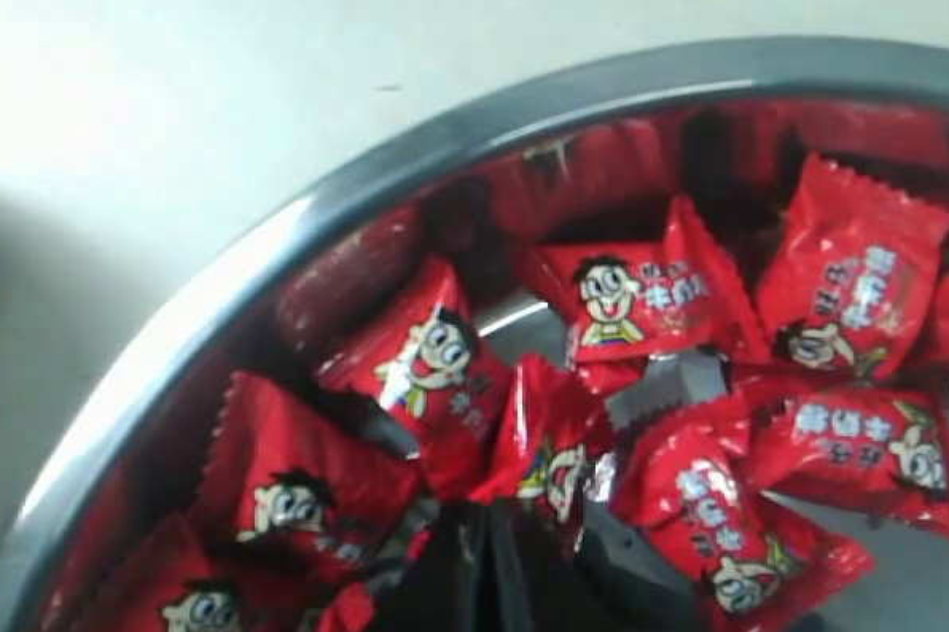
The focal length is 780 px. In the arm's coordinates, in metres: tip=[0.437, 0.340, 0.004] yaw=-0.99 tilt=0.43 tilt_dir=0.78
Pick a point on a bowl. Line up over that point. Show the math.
Bowl: pixel (597, 140)
Going straight down, the gripper lands at: (499, 534)
Error right in the image ≈ 0.015 m
Error up in the image ≈ 0.061 m
Image right, in the arm's axes = (cos(yaw), sin(yaw)) = (cos(-0.99), sin(-0.99)) = (0.549, -0.836)
Image up, in the arm's axes = (-sin(yaw), cos(yaw)) = (0.836, 0.549)
Move = error right × image right + error up × image up = 0.015 × (0.549, -0.836) + 0.061 × (0.836, 0.549) = (0.059, 0.021) m
Goal = tip + move = (0.437, 0.340) + (0.059, 0.021) = (0.496, 0.361) m
Length of the move = √(0.059² + 0.021²) = 0.063 m
Lined up before the move (within 0.02 m)? 0.063 ≥ 0.02, so no
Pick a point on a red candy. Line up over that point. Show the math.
Red candy: pixel (844, 290)
Going straight down, the gripper lands at: (499, 534)
Error right in the image ≈ 0.055 m
Error up in the image ≈ 0.043 m
Image right, in the arm's axes = (cos(yaw), sin(yaw)) = (cos(-0.99), sin(-0.99)) = (0.549, -0.836)
Image up, in the arm's axes = (-sin(yaw), cos(yaw)) = (0.836, 0.549)
Move = error right × image right + error up × image up = 0.055 × (0.549, -0.836) + 0.043 × (0.836, 0.549) = (0.066, -0.022) m
Goal = tip + move = (0.437, 0.340) + (0.066, -0.022) = (0.503, 0.318) m
Length of the move = √(0.066² + (-0.022)²) = 0.070 m
Lined up before the move (within 0.02 m)? 0.070 ≥ 0.02, so no
